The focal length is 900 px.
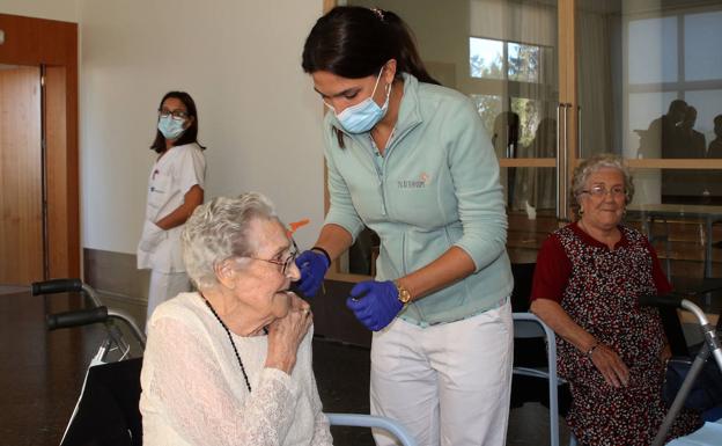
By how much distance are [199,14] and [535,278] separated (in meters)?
4.74

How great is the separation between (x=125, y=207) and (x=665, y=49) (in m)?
5.23

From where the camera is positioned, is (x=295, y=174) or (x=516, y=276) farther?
(x=295, y=174)

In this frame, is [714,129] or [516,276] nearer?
[516,276]

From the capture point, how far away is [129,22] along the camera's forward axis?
7.79 metres

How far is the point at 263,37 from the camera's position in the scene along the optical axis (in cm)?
630

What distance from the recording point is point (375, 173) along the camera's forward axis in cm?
213

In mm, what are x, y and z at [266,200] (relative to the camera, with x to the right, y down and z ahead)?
(-197, -46, 1882)

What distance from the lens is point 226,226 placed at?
5.92 ft

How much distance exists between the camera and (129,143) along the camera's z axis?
795cm

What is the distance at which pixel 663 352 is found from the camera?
115 inches

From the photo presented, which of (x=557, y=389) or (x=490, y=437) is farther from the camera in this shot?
(x=557, y=389)

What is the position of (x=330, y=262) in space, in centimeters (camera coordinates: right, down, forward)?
(-8, 10, 226)

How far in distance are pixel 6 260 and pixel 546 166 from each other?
5.99m

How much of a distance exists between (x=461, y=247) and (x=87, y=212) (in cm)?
723

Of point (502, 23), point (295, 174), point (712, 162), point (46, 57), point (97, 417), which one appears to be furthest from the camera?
point (46, 57)

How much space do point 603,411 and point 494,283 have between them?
36.0 inches

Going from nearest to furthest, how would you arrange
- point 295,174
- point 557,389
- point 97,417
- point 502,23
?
point 97,417, point 557,389, point 502,23, point 295,174

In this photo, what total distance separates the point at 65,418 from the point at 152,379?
2734mm

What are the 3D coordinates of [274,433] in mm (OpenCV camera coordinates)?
(-162, 395, 1687)

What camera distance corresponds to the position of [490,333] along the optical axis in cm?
209

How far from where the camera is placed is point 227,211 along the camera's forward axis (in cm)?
181

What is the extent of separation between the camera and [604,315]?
286 centimetres
